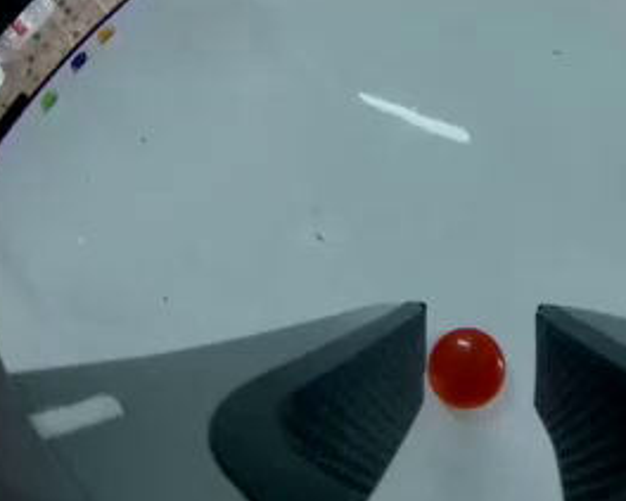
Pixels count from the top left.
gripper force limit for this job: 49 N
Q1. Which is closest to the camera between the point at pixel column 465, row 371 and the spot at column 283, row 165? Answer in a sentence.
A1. In the comparison between the point at pixel column 465, row 371 and the spot at column 283, row 165, the closer to the camera is the point at pixel column 465, row 371.

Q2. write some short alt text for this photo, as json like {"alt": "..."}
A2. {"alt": "a robot gripper's dark fingers on either side of a shiny red ball on a pale, glossy surface"}

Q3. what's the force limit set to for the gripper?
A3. the gripper force limit is 49 N.

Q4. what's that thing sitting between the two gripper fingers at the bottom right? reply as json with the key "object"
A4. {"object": "a small, shiny red ball or bead"}

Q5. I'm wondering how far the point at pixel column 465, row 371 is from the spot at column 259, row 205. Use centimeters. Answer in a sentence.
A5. The segment joining the spot at column 259, row 205 and the point at pixel column 465, row 371 has a length of 14.0 centimetres.

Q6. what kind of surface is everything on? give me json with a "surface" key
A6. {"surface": "a smooth, glossy, pale grey or white surface with a few small dark specks"}

